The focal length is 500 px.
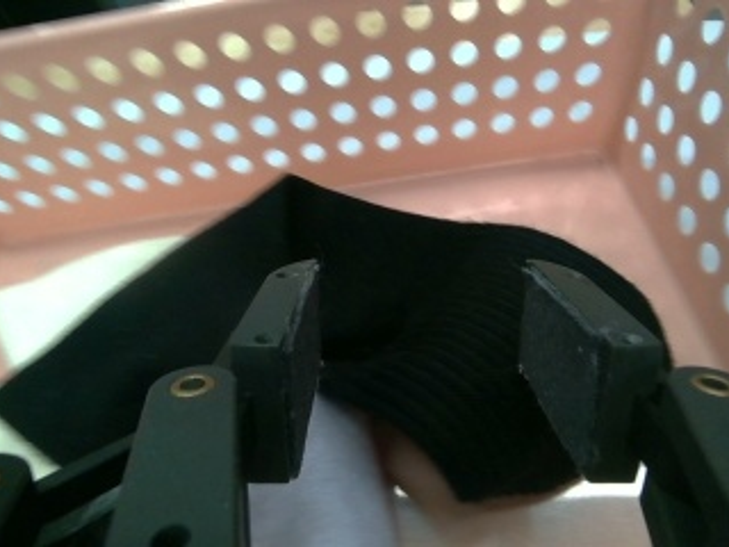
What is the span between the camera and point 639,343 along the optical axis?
0.221ft

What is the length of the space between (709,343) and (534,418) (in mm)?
87

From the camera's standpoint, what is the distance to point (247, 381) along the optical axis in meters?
0.07

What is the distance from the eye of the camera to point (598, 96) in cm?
18.2

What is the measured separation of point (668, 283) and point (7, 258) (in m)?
0.26

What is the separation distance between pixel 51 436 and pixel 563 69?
0.19 m

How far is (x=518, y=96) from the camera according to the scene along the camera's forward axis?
7.13 inches

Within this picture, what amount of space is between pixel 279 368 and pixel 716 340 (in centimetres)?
14.0

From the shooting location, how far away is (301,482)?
0.383 feet

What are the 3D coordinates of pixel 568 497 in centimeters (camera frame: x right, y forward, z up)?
(5.6, 13.3, -6.2)

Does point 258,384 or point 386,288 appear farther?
point 386,288

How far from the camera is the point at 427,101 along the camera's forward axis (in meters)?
0.18

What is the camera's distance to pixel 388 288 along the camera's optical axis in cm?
14.6

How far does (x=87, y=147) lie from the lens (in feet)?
0.62

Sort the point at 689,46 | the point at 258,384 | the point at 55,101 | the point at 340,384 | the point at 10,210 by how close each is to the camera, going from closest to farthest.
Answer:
1. the point at 258,384
2. the point at 340,384
3. the point at 689,46
4. the point at 55,101
5. the point at 10,210

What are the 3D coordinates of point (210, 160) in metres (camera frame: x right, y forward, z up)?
(-0.060, 0.197, 0.045)

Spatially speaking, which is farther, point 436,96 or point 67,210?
point 67,210
